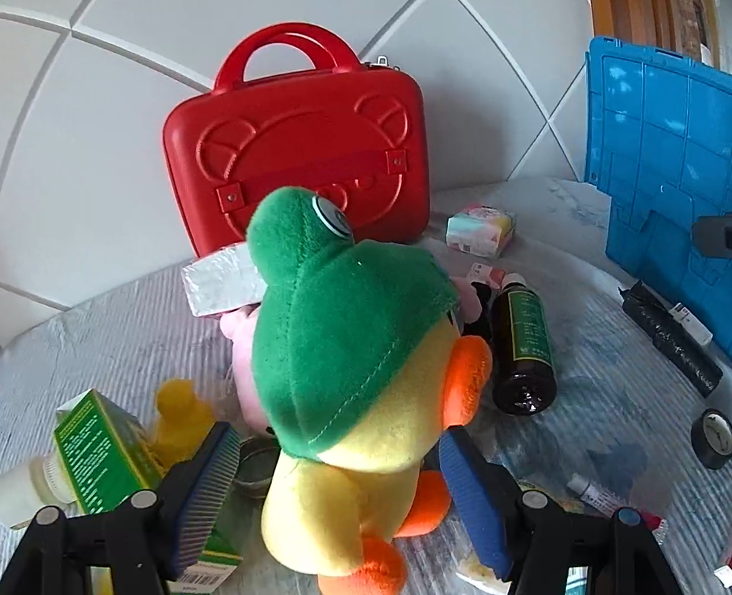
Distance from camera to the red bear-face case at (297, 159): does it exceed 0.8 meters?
No
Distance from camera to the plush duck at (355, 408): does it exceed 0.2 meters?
No
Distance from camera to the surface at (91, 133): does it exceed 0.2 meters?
Yes
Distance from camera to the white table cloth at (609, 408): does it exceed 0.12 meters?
Yes
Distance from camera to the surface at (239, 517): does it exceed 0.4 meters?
No
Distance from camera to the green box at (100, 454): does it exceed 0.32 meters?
No
